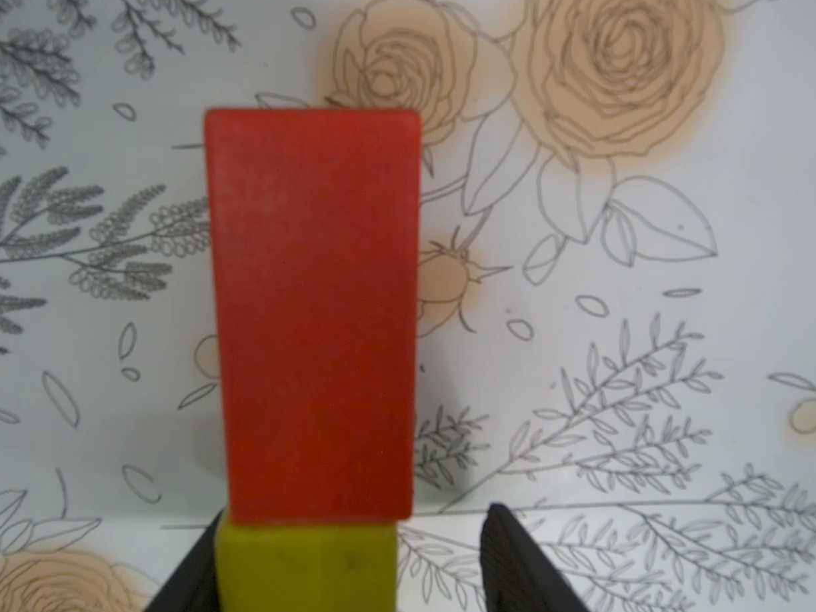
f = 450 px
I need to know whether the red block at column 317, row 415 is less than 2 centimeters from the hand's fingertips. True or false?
false

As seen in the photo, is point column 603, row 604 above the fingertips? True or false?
false

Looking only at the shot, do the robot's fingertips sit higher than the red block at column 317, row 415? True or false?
false

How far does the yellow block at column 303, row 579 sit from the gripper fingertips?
2.5 centimeters

